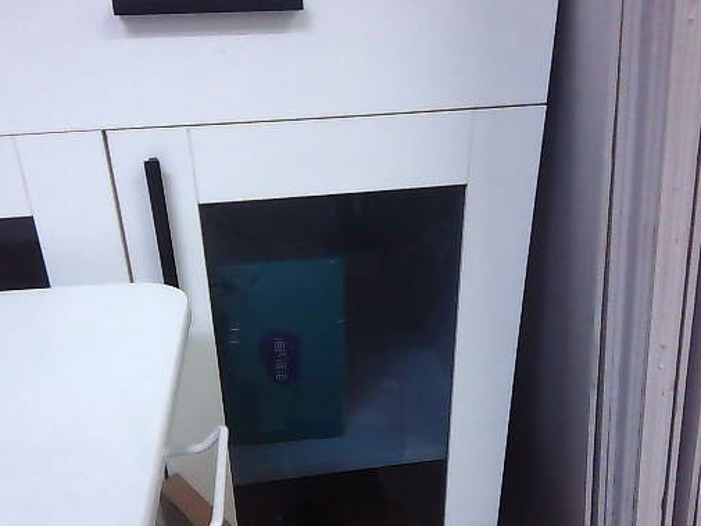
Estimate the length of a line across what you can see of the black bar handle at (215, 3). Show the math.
True size ≈ 14.8 cm
Edges: (113, 6), (303, 1)
Size in the image = √((303 − 113)² + (6 − 1)²) = 190 px
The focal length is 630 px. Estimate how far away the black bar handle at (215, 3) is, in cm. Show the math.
Distance = focal length × true size / size in the image = 630 × 14.8 / 190 = 49.1 cm
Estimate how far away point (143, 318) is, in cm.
47.6
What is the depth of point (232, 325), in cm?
67.8
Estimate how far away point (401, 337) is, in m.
0.702
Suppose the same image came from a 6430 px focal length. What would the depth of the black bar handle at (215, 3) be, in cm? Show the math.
Distance = focal length × true size / size in the image = 6430 × 14.8 / 190 = 500.9 cm
